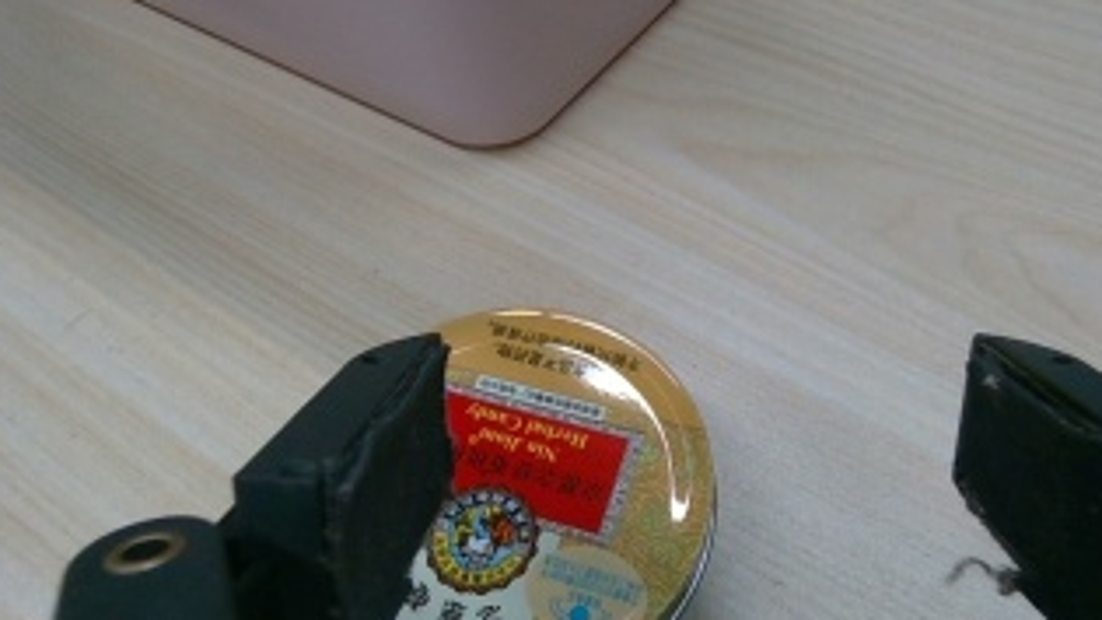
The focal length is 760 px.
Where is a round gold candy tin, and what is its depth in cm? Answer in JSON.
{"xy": [561, 558], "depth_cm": 12.0}
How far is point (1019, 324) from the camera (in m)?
0.18
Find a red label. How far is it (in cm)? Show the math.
Position in the image: (540, 457)
Edge pixels: (518, 496), (538, 418)
Size in the image = √((538 − 518)² + (496 − 418)²) = 81 px
True size ≈ 1.4 cm
Depth = focal length × true size / size in the image = 760 × 1.4 / 81 = 13.1 cm
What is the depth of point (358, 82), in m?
0.21
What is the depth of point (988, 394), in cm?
8.7
